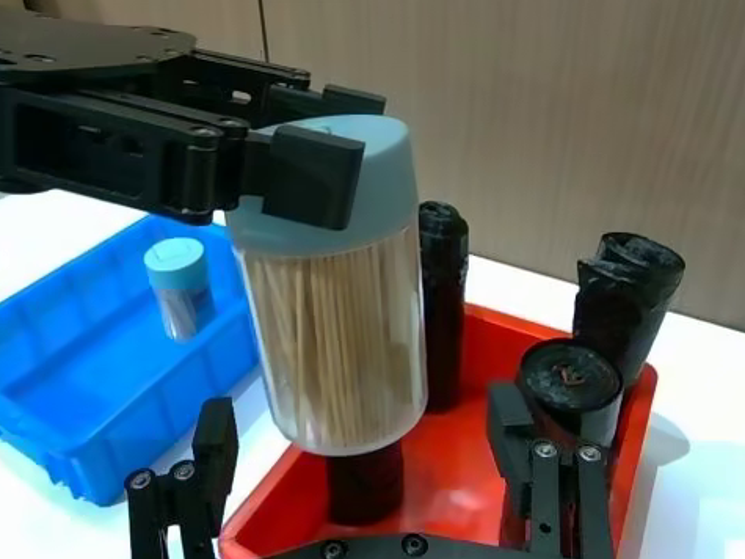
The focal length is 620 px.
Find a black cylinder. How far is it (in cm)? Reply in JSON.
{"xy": [441, 225], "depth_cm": 39.4}
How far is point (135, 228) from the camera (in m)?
0.576
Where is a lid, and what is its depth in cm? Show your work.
Location: (178, 264)
Edge pixels: (145, 263), (206, 263)
Size in pixels = 206 - 145 = 61 px
Actual size ≈ 4.9 cm
Distance = focal length · actual size / size in pixels = 620 · 4.9 / 61 = 49.8 cm
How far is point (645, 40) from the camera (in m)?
0.464
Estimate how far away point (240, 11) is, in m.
0.662
